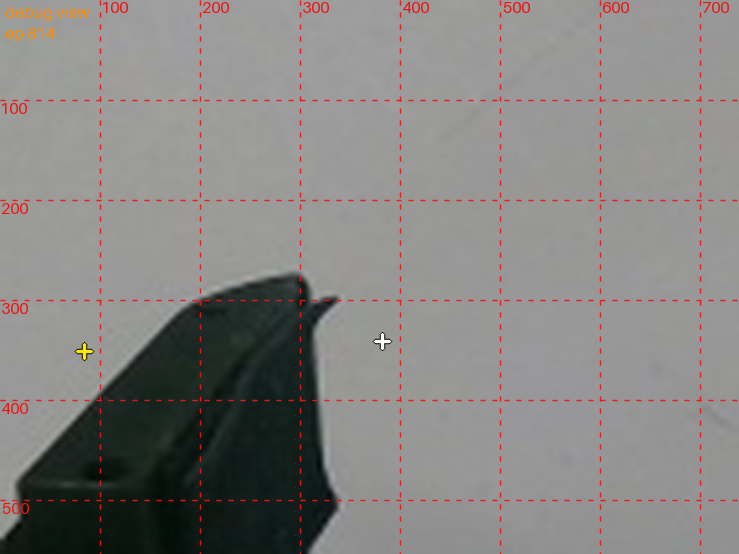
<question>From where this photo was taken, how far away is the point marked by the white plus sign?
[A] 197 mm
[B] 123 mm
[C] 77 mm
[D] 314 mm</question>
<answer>A</answer>
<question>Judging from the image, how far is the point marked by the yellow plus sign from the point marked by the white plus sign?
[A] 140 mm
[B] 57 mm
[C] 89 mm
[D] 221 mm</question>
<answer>B</answer>
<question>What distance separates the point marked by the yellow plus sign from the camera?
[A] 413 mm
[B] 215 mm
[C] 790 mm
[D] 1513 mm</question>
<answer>B</answer>
